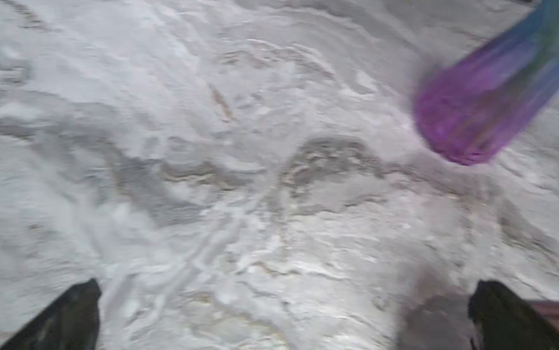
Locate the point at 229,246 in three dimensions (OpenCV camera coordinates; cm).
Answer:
(-4.5, 5.7, 37.4)

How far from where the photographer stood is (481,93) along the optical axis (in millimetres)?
392

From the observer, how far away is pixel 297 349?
1.176ft

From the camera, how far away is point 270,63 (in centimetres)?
45.9

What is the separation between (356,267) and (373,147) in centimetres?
12.8

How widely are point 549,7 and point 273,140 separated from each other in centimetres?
27.5

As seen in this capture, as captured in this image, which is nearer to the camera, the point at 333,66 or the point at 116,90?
the point at 116,90

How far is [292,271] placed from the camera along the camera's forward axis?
379mm

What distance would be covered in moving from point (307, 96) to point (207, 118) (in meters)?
0.120

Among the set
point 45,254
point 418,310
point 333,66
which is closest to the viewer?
point 45,254

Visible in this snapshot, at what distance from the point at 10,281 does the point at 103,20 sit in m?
0.259

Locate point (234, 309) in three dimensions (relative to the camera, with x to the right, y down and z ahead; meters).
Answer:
(-0.037, 0.101, 0.358)

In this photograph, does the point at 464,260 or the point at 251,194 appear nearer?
the point at 251,194

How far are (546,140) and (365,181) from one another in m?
0.282

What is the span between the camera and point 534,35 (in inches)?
12.54

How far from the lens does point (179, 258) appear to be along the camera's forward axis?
36.1cm

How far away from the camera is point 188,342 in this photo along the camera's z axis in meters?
0.342

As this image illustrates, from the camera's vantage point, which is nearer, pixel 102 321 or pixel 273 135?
pixel 102 321

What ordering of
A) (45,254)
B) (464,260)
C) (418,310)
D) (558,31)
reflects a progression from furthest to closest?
(464,260)
(418,310)
(45,254)
(558,31)

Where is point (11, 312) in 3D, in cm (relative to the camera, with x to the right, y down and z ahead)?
(-20.0, 9.2, 32.3)

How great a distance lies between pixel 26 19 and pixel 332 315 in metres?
0.421

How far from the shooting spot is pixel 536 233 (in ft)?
1.489

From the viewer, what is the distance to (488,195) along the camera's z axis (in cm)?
45.9
